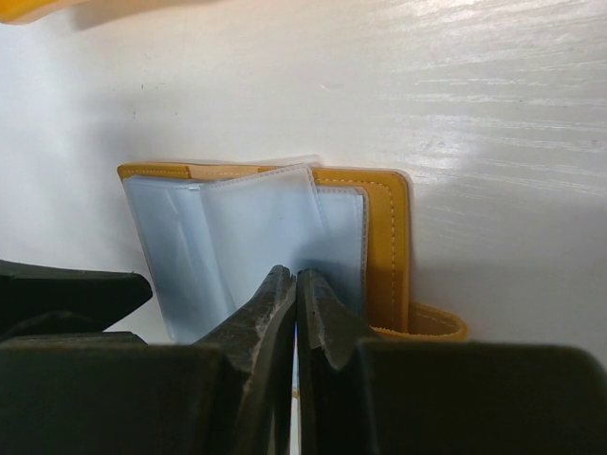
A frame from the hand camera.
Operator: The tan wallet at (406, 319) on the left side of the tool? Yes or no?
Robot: No.
